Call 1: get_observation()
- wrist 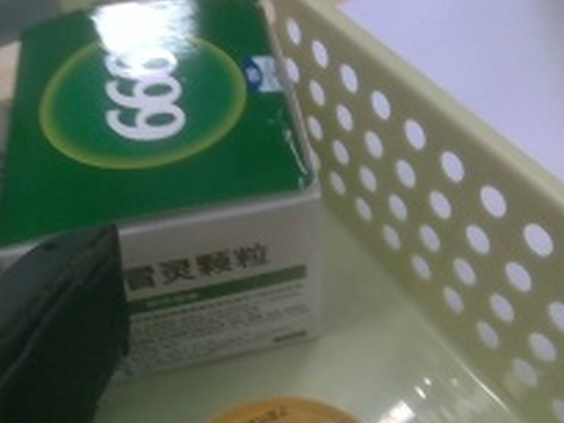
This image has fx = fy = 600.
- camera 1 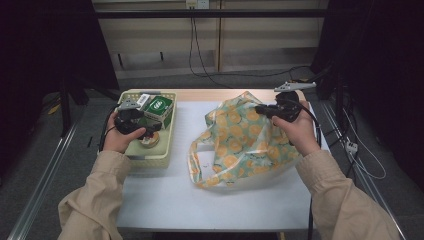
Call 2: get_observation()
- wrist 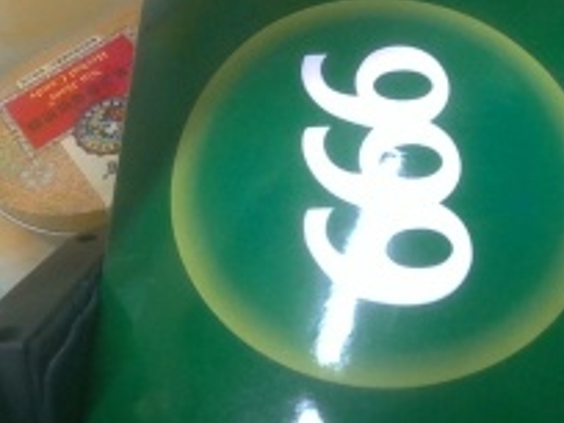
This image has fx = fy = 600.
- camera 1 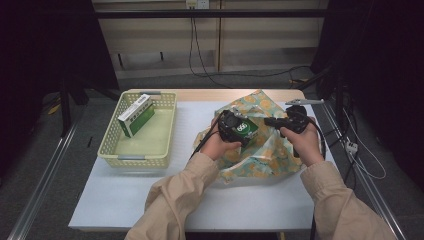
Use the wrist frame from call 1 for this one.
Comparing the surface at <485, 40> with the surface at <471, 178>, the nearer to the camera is the surface at <471, 178>.
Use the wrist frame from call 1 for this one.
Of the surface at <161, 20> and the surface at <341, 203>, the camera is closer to the surface at <161, 20>.
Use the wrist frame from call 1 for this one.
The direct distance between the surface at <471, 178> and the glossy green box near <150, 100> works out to 87 millimetres.
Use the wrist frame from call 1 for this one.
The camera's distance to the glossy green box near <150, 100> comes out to 163 millimetres.
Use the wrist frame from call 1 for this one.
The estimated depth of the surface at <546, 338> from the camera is 155 millimetres.
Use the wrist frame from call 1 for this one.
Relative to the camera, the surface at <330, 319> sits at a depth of 205 millimetres.
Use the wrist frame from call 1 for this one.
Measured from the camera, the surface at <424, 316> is 203 millimetres away.
